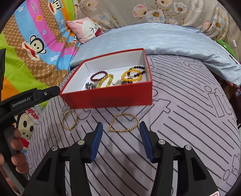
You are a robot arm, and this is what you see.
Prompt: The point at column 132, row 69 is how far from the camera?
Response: approx. 30.3 cm

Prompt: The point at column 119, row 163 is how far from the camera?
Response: approx. 14.0 cm

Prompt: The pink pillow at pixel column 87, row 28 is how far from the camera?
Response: approx. 70.5 cm

